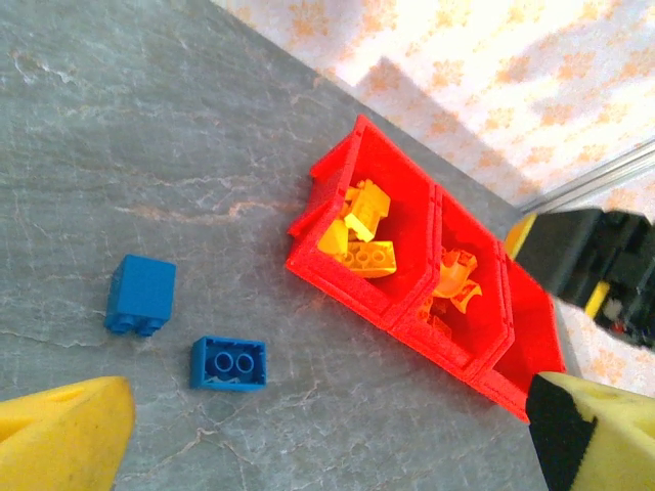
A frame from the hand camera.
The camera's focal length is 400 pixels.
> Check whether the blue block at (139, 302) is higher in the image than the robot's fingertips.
Yes
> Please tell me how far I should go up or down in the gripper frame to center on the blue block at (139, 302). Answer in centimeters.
Down: 6.4 centimeters
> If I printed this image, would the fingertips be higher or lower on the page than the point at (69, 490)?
Higher
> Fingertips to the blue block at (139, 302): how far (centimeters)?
About 18.6 centimeters
